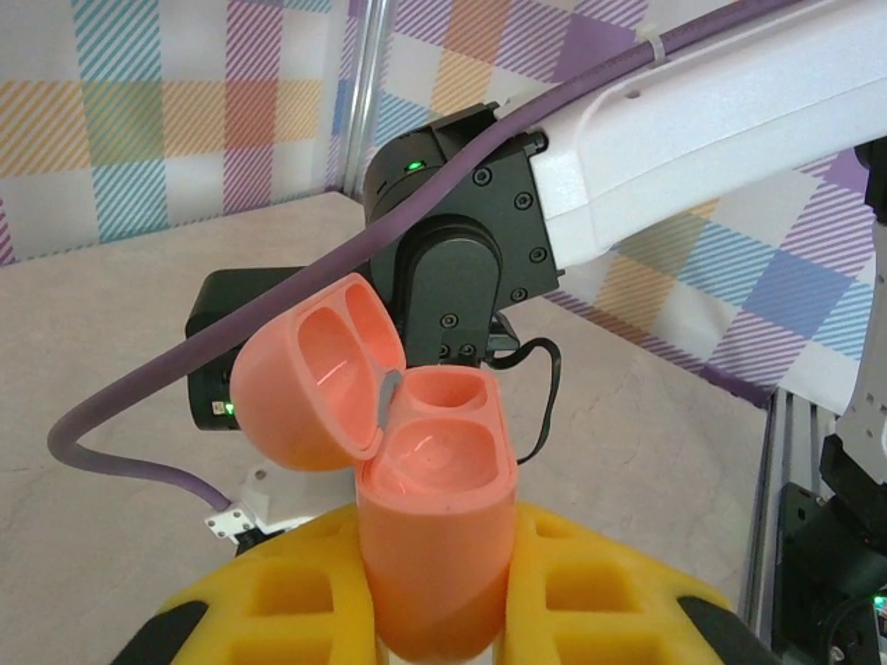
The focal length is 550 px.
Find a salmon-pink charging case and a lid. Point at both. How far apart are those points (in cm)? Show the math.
Salmon-pink charging case: pixel (319, 402), depth ≈ 6.5 cm
Lid: pixel (330, 333), depth ≈ 8.3 cm
Gap in the image plane ≈ 0.9 cm
Depth gap = 8.3 - 6.5 = 1.8 cm
Distance = sqrt(gap in the image plane^2 + depth gap^2) = sqrt(0.9^2 + 1.8^2) = 2.0 cm
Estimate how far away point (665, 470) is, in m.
0.520
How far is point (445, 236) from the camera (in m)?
0.176
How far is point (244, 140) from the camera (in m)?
0.740
